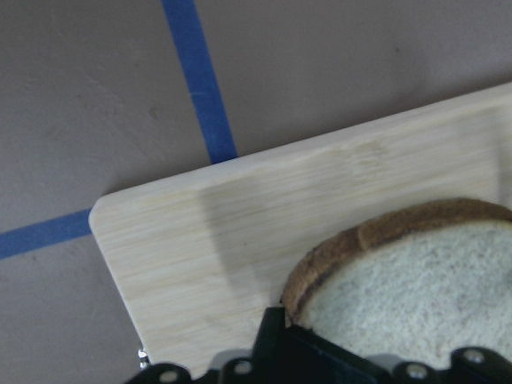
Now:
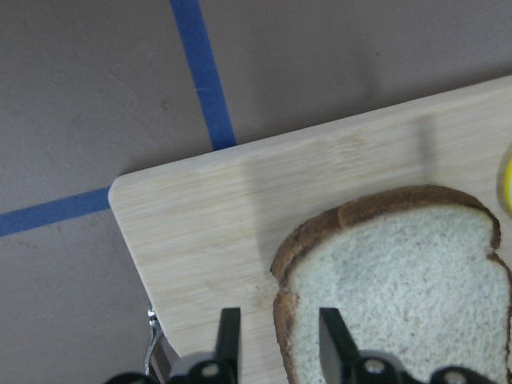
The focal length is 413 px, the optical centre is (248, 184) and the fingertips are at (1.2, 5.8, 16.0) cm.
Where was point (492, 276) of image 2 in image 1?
out of view
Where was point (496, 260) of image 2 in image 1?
out of view
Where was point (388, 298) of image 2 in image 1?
[418, 331]
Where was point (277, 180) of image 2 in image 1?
[287, 197]
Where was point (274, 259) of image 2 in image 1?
[284, 288]
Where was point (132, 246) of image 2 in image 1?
[119, 277]
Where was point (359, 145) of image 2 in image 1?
[381, 153]
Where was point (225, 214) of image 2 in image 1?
[226, 237]
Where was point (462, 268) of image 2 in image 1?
[502, 294]
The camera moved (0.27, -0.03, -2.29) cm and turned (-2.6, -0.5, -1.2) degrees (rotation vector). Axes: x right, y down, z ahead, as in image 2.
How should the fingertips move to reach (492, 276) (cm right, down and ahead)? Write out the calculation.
Match in image 1: out of view, so can't triangulate
Depth ≈ 17.3 cm
Right of the camera = (x - centre x) * depth / focal length = (492 - 248) * 17.3 / 413 = 10.2 cm
Down from the camera = (y - centre y) * depth / focal length = (276 - 184) * 17.3 / 413 = 3.9 cm
From the fingertips = (right, down, depth) - fingertips = (10.2, 3.9, 17.3) - (1.2, 5.8, 16.0) = (9.0, -1.9, 1.3) cm
Between the fingers? no
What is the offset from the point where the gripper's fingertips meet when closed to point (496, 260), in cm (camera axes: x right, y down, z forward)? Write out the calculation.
Match in image 1: out of view, so can't triangulate
Depth ≈ 17.1 cm
Right of the camera = (x - centre x) * depth / focal length = (496 - 248) * 17.1 / 413 = 10.3 cm
Down from the camera = (y - centre y) * depth / focal length = (260 - 184) * 17.1 / 413 = 3.1 cm
From the fingertips = (right, down, depth) - fingertips = (10.3, 3.1, 17.1) - (1.2, 5.8, 16.0) = (9.1, -2.7, 1.1) cm
Between the fingers? no
